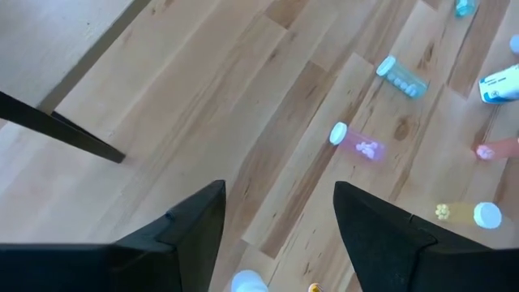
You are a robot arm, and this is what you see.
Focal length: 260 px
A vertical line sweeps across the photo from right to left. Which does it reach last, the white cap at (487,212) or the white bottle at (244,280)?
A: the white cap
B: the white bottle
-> B
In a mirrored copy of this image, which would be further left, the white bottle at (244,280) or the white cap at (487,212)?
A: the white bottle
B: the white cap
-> B
